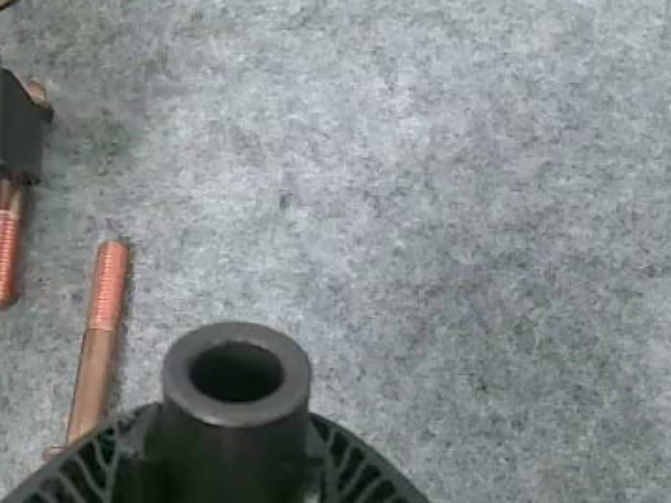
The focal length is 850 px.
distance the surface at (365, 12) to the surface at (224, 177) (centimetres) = 7.4
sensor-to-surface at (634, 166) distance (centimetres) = 25.9
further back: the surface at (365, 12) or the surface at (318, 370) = surface at (365, 12)
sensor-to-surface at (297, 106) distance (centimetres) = 27.8
